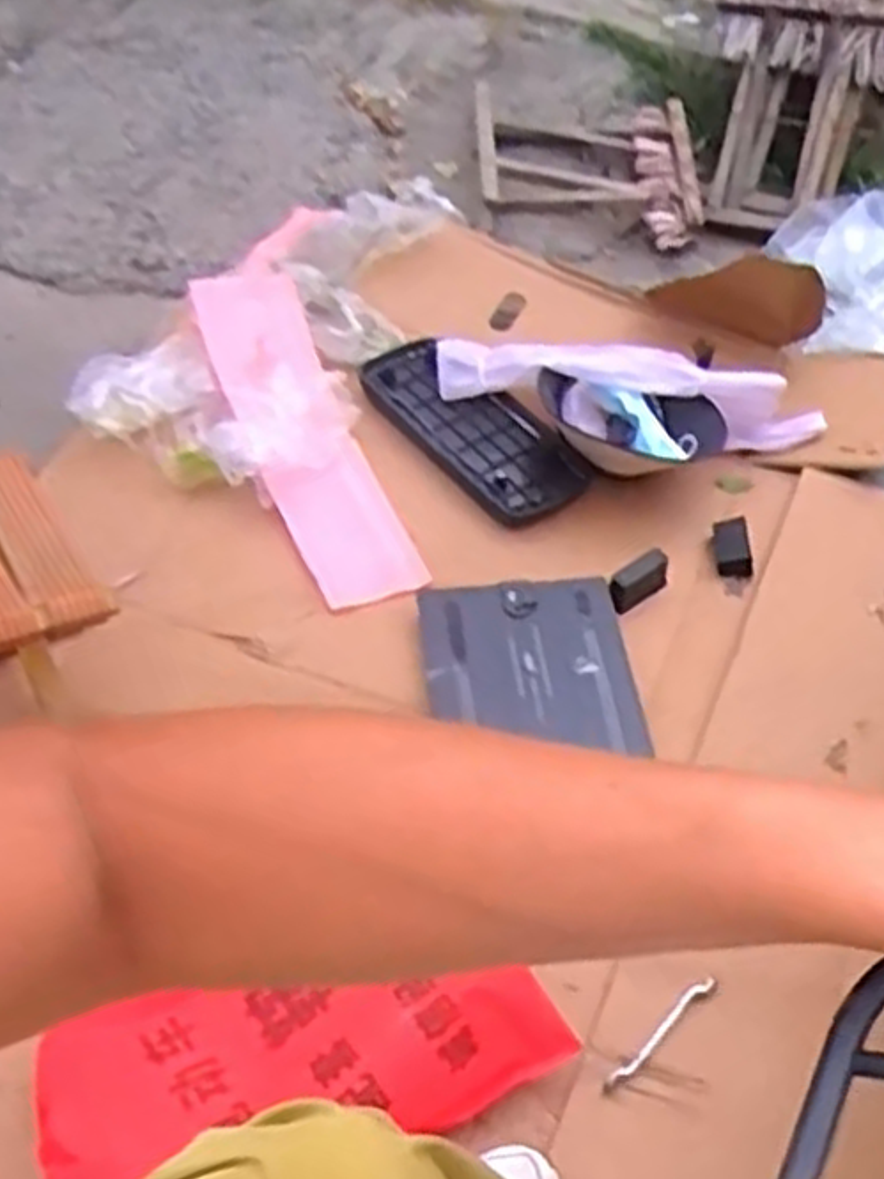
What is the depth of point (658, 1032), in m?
0.993
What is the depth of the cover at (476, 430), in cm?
150.7
